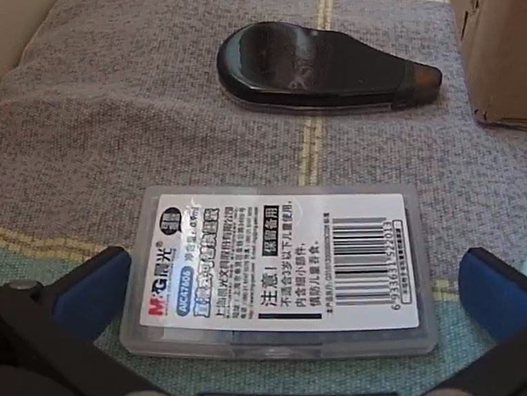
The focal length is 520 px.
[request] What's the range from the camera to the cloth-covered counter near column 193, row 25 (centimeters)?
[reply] around 22.4 centimeters
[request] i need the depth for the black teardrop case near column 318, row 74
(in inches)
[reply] around 7.8 inches
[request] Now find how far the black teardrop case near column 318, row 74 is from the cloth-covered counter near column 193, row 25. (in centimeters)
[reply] around 6.5 centimeters
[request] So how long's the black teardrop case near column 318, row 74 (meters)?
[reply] around 0.089 meters
